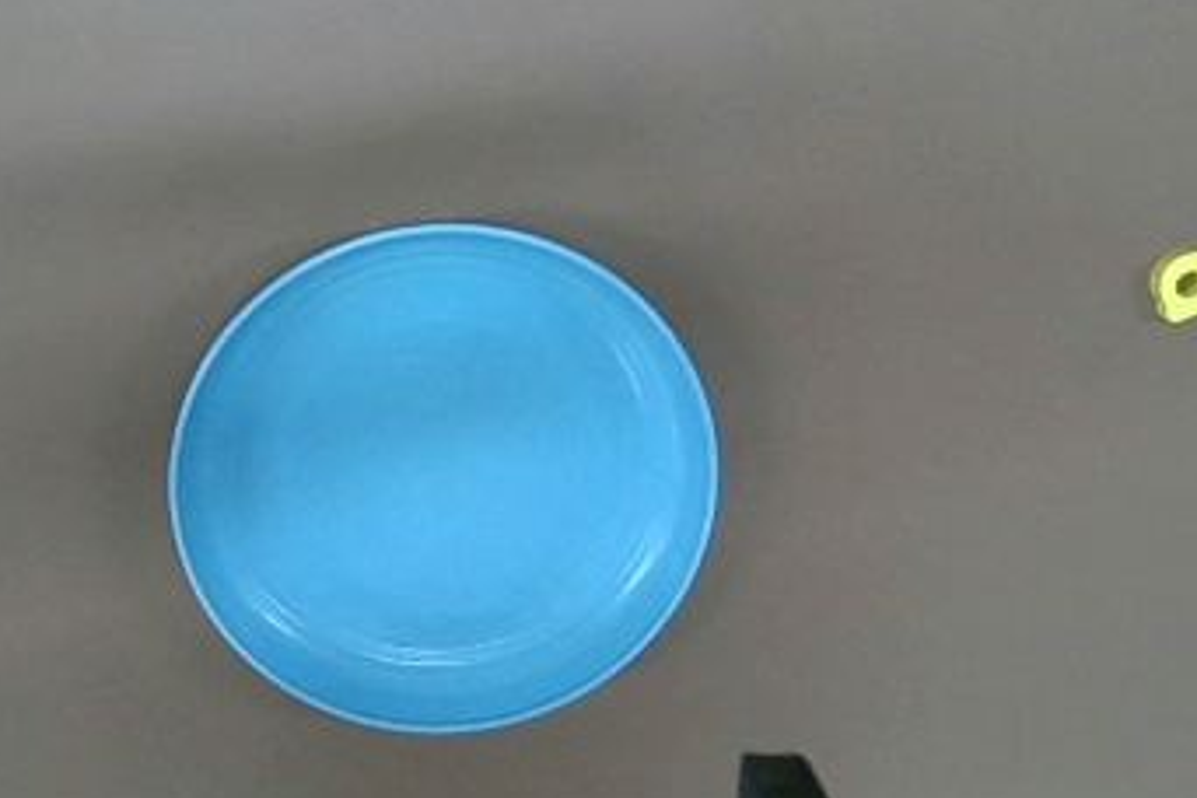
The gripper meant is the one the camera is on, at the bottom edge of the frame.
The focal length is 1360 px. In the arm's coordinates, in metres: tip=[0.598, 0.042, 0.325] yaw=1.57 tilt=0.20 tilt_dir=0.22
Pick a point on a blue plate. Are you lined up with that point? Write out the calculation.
Blue plate: at (449, 477)
Going straight down, the gripper lands at: (357, 186)
Offset right in the image ≈ 0.030 m
Offset up in the image ≈ -0.112 m
Image right, in the arm's axes = (cos(yaw), sin(yaw)) = (cos(1.57), sin(1.57)) = (0.001, 1.000)
Image up, in the arm's axes = (-sin(yaw), cos(yaw)) = (-1.000, 0.001)
Move = offset right * image right + offset up * image up = 0.030 * (0.001, 1.000) + (-0.112) * (-1.000, 0.001) = (0.112, 0.030) m
Target = tip + move = (0.598, 0.042) + (0.112, 0.030) = (0.710, 0.072) m
Length of the move = sqrt(0.112^2 + 0.030^2) = 0.116 m
Lined up (within 0.02 m)? 0.116 >= 0.02, so no
